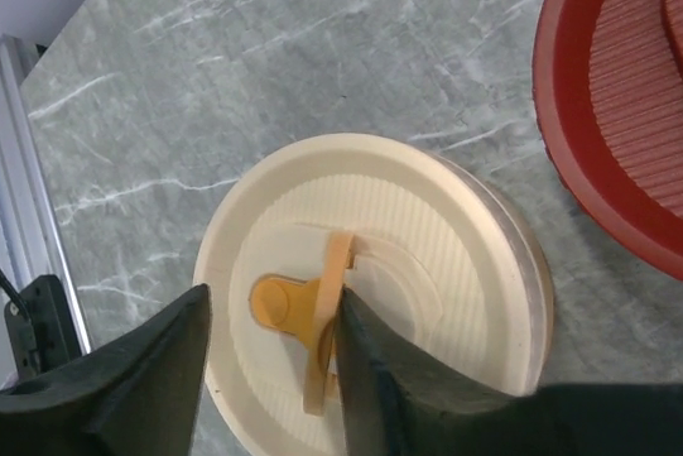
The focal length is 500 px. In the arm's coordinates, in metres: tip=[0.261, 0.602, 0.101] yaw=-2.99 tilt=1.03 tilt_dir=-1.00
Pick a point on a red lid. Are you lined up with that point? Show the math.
Red lid: pixel (609, 82)
Going straight down, the gripper lands at: (295, 295)
Offset right in the image ~ 0.086 m
Offset up in the image ~ 0.055 m
Image right, in the arm's axes = (cos(yaw), sin(yaw)) = (cos(-2.99), sin(-2.99)) = (-0.989, -0.151)
Image up, in the arm's axes = (-sin(yaw), cos(yaw)) = (0.151, -0.989)
Move = offset right * image right + offset up * image up = 0.086 * (-0.989, -0.151) + 0.055 * (0.151, -0.989) = (-0.077, -0.067) m
New position = tip + move = (0.261, 0.602) + (-0.077, -0.067) = (0.184, 0.535) m
Distance to move = sqrt((-0.077)**2 + (-0.067)**2) = 0.102 m
Lined up (within 0.02 m)? 0.102 >= 0.02, so no
